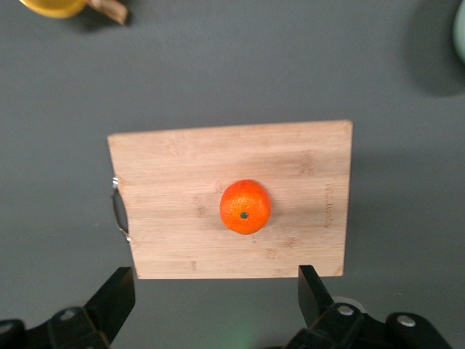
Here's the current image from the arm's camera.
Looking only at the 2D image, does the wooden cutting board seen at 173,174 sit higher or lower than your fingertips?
higher
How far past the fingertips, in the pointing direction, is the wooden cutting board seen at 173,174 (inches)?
9.6 inches
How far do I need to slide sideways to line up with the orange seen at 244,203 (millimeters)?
right by 22 millimeters
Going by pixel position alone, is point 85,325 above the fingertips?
no
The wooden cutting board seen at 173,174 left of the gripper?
yes
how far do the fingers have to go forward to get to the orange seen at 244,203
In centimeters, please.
18.8 centimeters
